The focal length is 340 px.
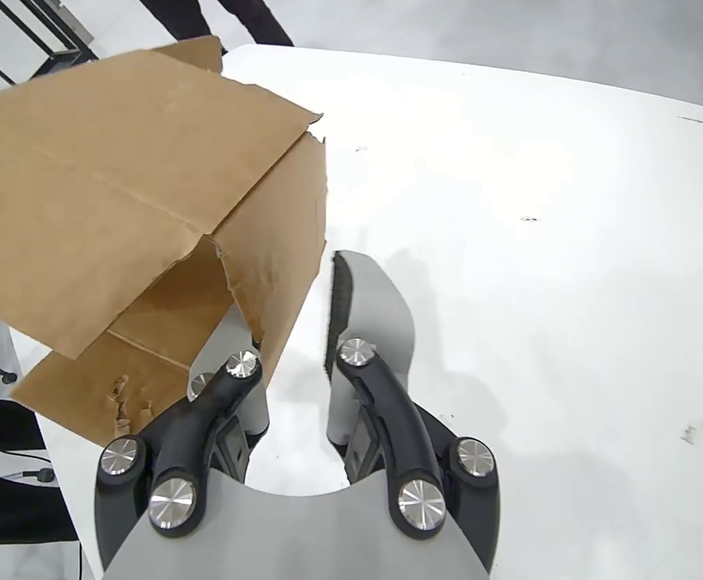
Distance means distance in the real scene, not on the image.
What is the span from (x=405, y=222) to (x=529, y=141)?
0.412ft

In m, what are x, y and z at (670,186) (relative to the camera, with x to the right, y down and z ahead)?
(0.223, -0.071, 0.240)

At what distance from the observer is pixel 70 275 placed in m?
0.065

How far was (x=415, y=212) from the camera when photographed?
301mm

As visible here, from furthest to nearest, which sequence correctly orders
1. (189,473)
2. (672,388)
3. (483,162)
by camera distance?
(483,162) → (672,388) → (189,473)

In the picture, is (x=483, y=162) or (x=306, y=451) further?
(x=483, y=162)

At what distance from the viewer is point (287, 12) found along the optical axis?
1.926 m

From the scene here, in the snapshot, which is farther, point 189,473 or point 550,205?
point 550,205

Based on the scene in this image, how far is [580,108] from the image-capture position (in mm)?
286

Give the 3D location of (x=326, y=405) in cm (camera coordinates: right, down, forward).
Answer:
(-2.1, 8.8, 25.9)

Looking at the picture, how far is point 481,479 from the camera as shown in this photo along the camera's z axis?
7.1 centimetres

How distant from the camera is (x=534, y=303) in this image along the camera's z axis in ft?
0.790

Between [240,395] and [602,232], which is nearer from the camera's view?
[240,395]

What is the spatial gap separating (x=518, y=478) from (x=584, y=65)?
1.412 m

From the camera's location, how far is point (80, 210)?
0.072m

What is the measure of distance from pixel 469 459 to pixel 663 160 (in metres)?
0.297

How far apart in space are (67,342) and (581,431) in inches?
9.70

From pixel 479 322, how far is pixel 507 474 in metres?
0.093

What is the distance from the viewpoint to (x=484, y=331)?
244 millimetres

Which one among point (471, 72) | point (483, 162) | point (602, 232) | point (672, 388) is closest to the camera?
point (672, 388)

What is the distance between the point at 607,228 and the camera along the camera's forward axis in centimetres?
24.4

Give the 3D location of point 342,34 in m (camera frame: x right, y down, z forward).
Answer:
(-0.052, -1.287, 1.635)

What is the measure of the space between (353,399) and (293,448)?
199 mm
